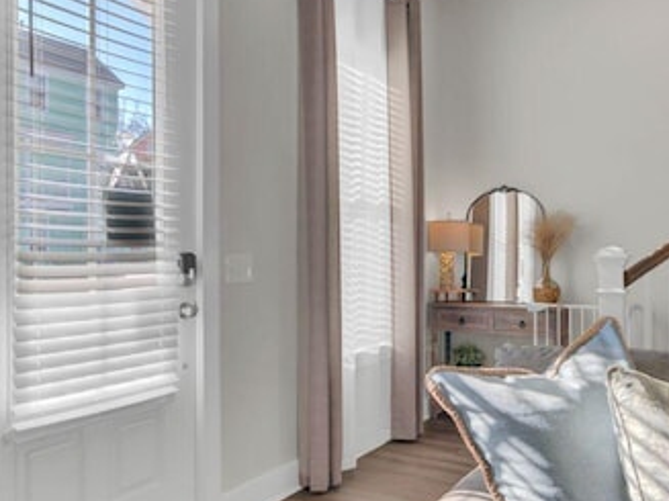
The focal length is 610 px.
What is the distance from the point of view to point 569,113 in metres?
4.14

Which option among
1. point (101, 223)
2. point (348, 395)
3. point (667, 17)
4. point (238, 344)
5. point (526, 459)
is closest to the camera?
point (526, 459)

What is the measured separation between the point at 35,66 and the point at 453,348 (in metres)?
3.28

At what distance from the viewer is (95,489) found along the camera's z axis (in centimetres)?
201

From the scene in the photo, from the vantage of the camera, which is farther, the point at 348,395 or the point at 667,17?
the point at 667,17

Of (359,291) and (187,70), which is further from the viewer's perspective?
(359,291)

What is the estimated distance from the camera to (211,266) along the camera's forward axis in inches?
95.5

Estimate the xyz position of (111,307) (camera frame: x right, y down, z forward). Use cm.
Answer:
(-75, 19, 207)

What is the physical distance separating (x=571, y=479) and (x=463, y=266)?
3.28 m

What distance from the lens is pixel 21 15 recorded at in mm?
1840

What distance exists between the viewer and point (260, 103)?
2.75 m

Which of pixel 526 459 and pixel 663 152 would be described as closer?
pixel 526 459

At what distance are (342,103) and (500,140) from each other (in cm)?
157

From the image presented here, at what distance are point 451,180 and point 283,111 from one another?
2.03 meters

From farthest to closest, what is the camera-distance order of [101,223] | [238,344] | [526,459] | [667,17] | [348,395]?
[667,17], [348,395], [238,344], [101,223], [526,459]

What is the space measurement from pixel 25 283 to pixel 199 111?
946mm

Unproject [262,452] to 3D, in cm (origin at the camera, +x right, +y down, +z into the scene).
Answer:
(-32, 91, 273)

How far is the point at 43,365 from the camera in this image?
1858 millimetres

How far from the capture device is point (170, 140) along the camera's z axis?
2309 millimetres

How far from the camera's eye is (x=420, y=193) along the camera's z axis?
3.82 metres

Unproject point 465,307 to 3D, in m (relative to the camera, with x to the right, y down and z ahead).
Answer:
(0.88, 0.39, 4.07)

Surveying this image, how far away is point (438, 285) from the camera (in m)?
4.30

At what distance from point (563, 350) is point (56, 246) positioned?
59.6 inches
